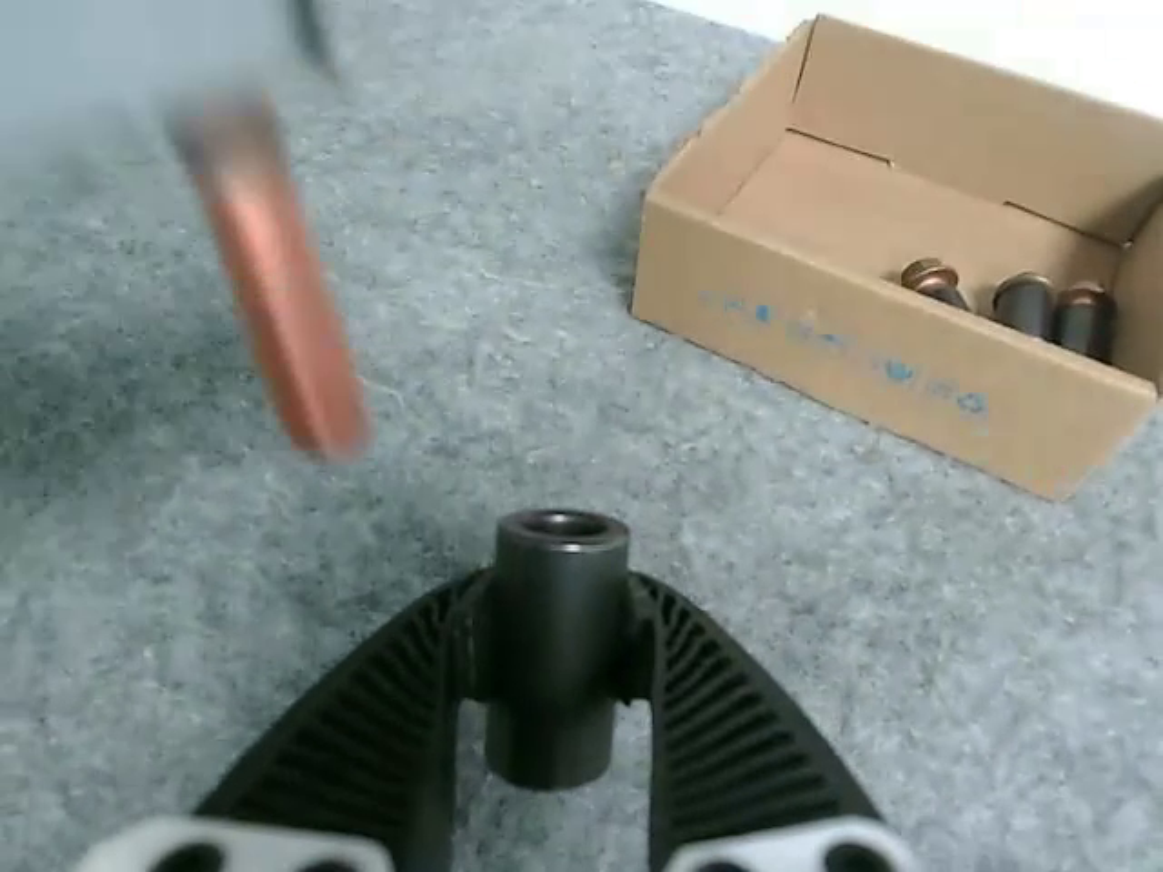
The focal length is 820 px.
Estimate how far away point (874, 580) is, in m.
0.227
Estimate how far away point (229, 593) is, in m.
0.215
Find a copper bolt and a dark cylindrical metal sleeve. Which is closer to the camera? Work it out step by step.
Copper bolt: at (260, 191), depth: about 7.4 cm
Dark cylindrical metal sleeve: at (558, 594), depth: about 11.2 cm
Depths: 7.4 < 11.2
Closer to the camera: copper bolt
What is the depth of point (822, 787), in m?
0.083
